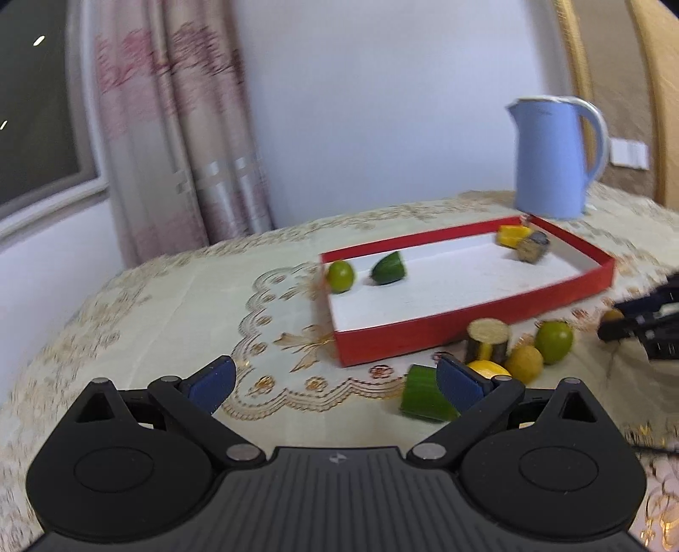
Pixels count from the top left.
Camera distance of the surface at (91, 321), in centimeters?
approx. 42 cm
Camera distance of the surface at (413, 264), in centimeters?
approx. 40 cm
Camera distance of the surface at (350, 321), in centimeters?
approx. 31 cm
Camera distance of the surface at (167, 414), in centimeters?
approx. 7 cm
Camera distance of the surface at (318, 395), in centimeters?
approx. 23 cm
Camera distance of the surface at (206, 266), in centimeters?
approx. 54 cm
